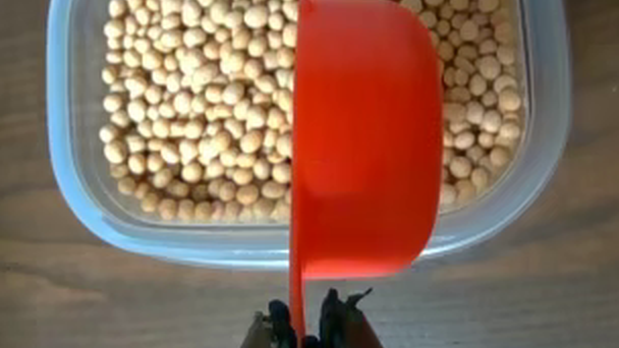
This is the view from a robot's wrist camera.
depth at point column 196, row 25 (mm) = 218
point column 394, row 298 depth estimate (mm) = 254
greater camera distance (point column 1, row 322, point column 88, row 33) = point column 1, row 322
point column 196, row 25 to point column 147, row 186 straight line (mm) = 56
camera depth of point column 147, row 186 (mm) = 221
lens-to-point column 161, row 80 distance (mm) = 225
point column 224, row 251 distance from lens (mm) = 198
